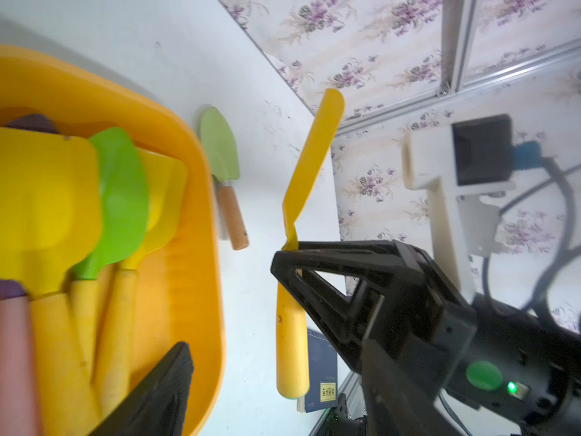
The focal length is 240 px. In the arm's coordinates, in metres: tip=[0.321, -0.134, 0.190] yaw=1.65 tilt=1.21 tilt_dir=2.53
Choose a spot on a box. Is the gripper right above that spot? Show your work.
Box: pixel (208, 226)
Spot straight below the gripper: (83, 333)
Offset right in the picture ≈ 0.066 m
Offset up in the picture ≈ 0.084 m
Picture right, in the arm's axes = (cos(yaw), sin(yaw)) = (cos(1.65), sin(1.65)) = (-0.079, 0.997)
Picture up, in the arm's axes = (-sin(yaw), cos(yaw)) = (-0.997, -0.079)
Move = offset right × picture right + offset up × picture up = 0.066 × (-0.079, 0.997) + 0.084 × (-0.997, -0.079) = (-0.089, 0.059) m
New position = tip + move = (0.321, -0.134) + (-0.089, 0.059) = (0.232, -0.075) m
Distance to move = √((-0.089)² + 0.059²) = 0.107 m
Lined up (within 0.02 m)? 0.107 ≥ 0.02, so no
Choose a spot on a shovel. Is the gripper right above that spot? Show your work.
Shovel: pixel (310, 162)
Spot straight below the gripper: (83, 333)
Offset right in the picture ≈ 0.024 m
Offset up in the picture ≈ 0.089 m
Picture right, in the arm's axes = (cos(yaw), sin(yaw)) = (cos(1.65), sin(1.65)) = (-0.079, 0.997)
Picture up, in the arm's axes = (-sin(yaw), cos(yaw)) = (-0.997, -0.079)
Move = offset right × picture right + offset up × picture up = 0.024 × (-0.079, 0.997) + 0.089 × (-0.997, -0.079) = (-0.091, 0.017) m
New position = tip + move = (0.321, -0.134) + (-0.091, 0.017) = (0.230, -0.117) m
Distance to move = √((-0.091)² + 0.017²) = 0.093 m
Lined up (within 0.02 m)? 0.093 ≥ 0.02, so no
